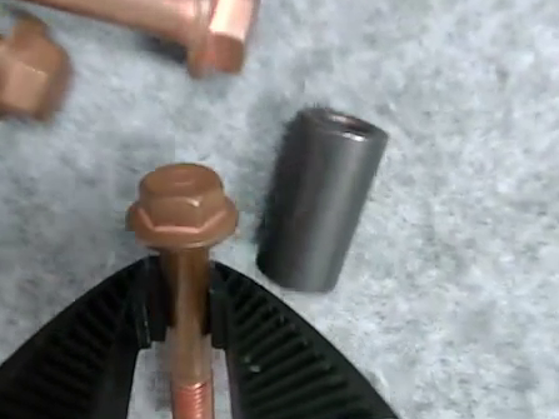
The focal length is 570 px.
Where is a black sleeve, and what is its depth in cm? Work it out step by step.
Position in the image: (322, 198)
Endpoints: (282, 285), (344, 113)
Apparent span = sqrt((344 - 282)^2 + (285 - 113)^2) = 183 px
Actual span ≈ 3.8 cm
Depth = focal length * actual span / apparent span = 570 * 3.8 / 183 = 11.8 cm
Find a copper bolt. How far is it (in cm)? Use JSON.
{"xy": [183, 223], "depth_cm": 10.9}
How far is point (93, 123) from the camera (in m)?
0.124
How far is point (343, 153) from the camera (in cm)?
10.6
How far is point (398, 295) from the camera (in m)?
0.135
